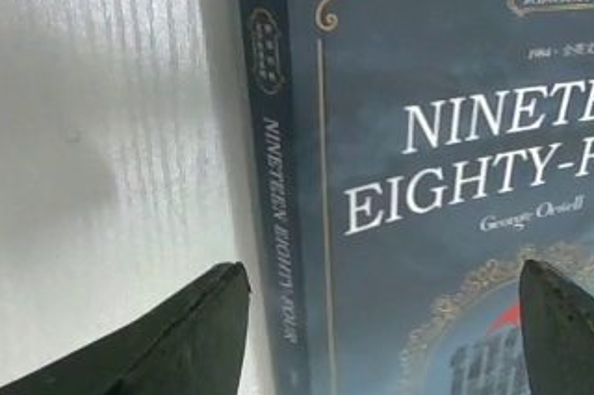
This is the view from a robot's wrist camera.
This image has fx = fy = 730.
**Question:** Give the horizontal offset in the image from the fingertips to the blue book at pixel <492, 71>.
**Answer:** 2.6 centimetres right.

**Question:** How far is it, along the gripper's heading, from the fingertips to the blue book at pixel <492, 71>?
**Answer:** Approximately 5.2 centimetres.

